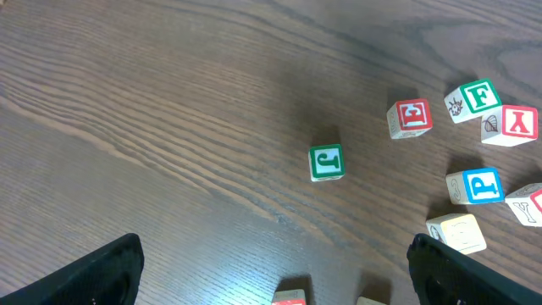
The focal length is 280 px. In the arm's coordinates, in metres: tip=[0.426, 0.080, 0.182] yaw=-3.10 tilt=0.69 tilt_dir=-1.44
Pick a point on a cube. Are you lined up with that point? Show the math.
Cube: pixel (409, 113)
Going straight down, the gripper lands at: (284, 228)
Gap right in the image ≈ 0.120 m
Gap up in the image ≈ 0.108 m
Image right, in the arm's axes = (cos(yaw), sin(yaw)) = (cos(-3.10), sin(-3.10)) = (-0.999, -0.042)
Image up, in the arm's axes = (-sin(yaw), cos(yaw)) = (0.042, -0.999)
Move = gap right × image right + gap up × image up = 0.120 × (-0.999, -0.042) + 0.108 × (0.042, -0.999) = (-0.115, -0.113) m
Goal = tip + move = (0.426, 0.080) + (-0.115, -0.113) = (0.311, -0.033) m
Distance to move = √((-0.115)² + (-0.113)²) = 0.161 m
Lined up (within 0.02 m)? 0.161 ≥ 0.02, so no
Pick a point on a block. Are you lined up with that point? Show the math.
Block: pixel (472, 98)
Going straight down, the gripper lands at: (284, 228)
Gap right in the image ≈ 0.179 m
Gap up in the image ≈ 0.122 m
Image right, in the arm's axes = (cos(yaw), sin(yaw)) = (cos(-3.10), sin(-3.10)) = (-0.999, -0.042)
Image up, in the arm's axes = (-sin(yaw), cos(yaw)) = (0.042, -0.999)
Move = gap right × image right + gap up × image up = 0.179 × (-0.999, -0.042) + 0.122 × (0.042, -0.999) = (-0.174, -0.129) m
Goal = tip + move = (0.426, 0.080) + (-0.174, -0.129) = (0.252, -0.049) m
Distance to move = √((-0.174)² + (-0.129)²) = 0.217 m
Lined up (within 0.02 m)? 0.217 ≥ 0.02, so no
